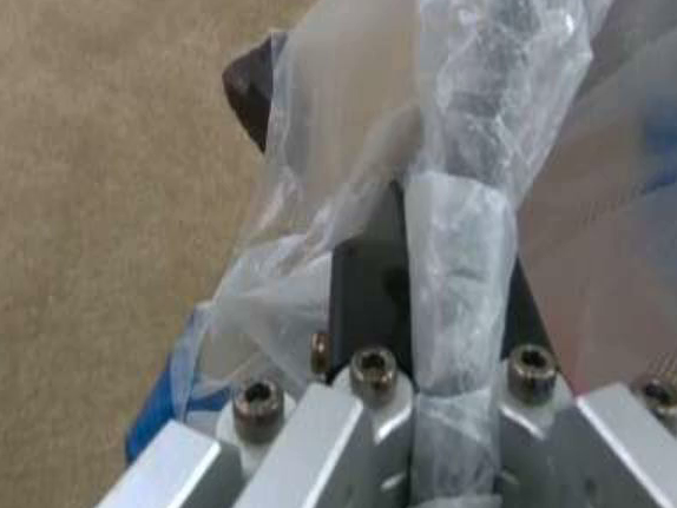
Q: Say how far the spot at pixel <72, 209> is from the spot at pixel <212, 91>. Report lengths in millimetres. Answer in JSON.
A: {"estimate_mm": 167}
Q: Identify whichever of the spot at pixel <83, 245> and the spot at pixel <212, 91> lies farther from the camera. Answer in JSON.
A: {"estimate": "spot at pixel <212, 91>"}
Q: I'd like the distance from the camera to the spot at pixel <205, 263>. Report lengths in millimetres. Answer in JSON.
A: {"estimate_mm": 496}
